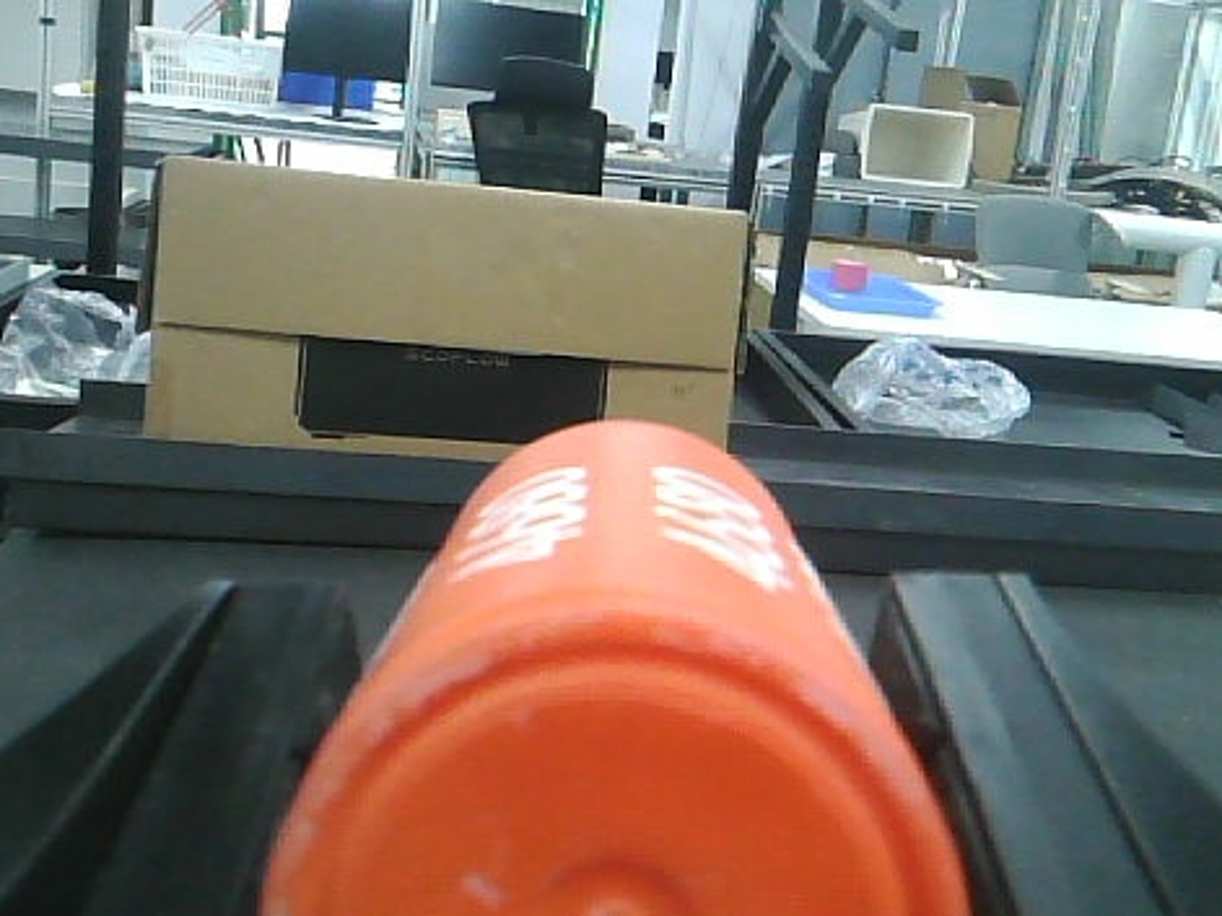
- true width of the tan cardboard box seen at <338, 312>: 0.208 m
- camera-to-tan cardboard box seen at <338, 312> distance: 0.961 m
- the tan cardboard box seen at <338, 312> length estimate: 0.441 m
